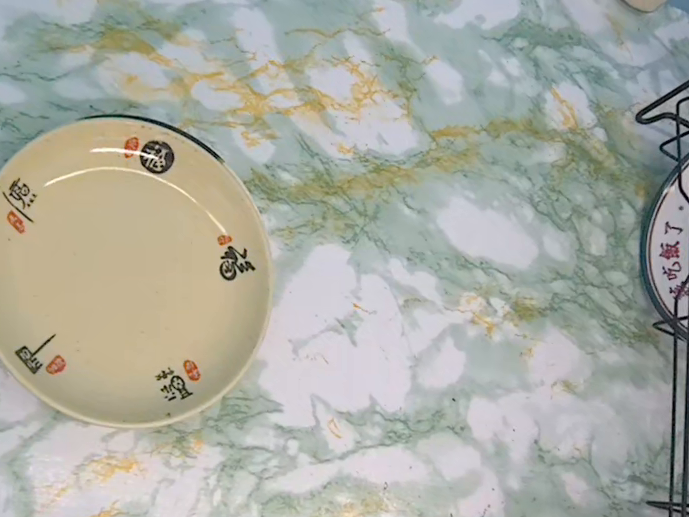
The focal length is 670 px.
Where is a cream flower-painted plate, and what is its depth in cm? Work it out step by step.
Pixel: (123, 259)
Edges: (121, 116), (121, 426)
Span in the image = 426 - 116 = 310 px
Physical span ≈ 15.3 cm
Distance = focal length × physical span / span in the image = 670 × 15.3 / 310 = 33.1 cm
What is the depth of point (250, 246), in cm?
38.1
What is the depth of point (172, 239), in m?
0.369
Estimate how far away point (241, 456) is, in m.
0.376
